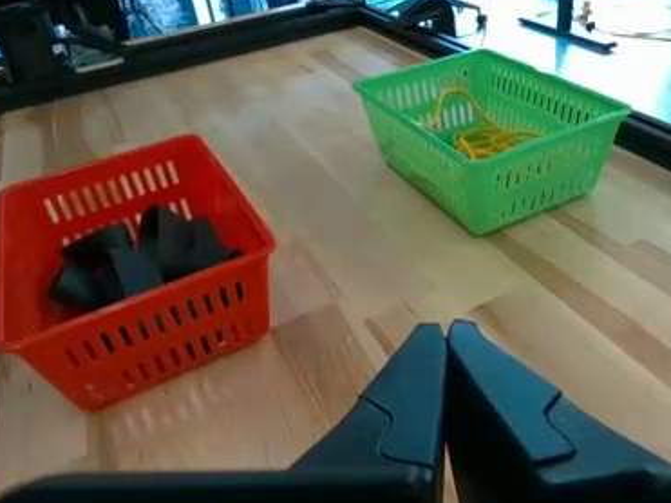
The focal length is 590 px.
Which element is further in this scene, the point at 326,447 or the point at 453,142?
the point at 453,142

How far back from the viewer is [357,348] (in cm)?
27.9

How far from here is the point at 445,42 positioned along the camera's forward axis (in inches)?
23.64

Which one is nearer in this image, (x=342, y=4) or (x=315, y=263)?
(x=315, y=263)

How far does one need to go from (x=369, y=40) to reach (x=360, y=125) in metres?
0.241

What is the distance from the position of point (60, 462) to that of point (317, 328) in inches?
4.80

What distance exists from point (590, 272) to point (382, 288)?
109mm

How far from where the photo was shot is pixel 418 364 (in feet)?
0.272

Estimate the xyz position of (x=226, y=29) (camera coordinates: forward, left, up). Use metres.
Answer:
(0.728, 0.130, 0.271)

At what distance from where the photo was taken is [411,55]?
619 mm

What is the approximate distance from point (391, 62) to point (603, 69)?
8.285ft

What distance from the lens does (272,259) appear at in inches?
13.71

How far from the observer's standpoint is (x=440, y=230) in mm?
347

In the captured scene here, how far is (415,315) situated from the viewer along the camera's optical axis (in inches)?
11.43

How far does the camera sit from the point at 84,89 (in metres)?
0.655

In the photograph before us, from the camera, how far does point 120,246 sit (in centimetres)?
31.6

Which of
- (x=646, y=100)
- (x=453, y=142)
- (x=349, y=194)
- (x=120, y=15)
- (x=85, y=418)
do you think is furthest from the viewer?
(x=646, y=100)

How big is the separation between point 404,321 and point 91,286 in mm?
154

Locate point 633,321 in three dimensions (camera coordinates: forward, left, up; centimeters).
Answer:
(26.3, -14.0, -3.3)

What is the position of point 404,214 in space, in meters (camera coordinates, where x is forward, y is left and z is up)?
(0.366, -0.044, 0.023)

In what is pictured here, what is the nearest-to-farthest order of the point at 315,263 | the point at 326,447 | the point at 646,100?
1. the point at 326,447
2. the point at 315,263
3. the point at 646,100

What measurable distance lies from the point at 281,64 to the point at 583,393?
51.3cm
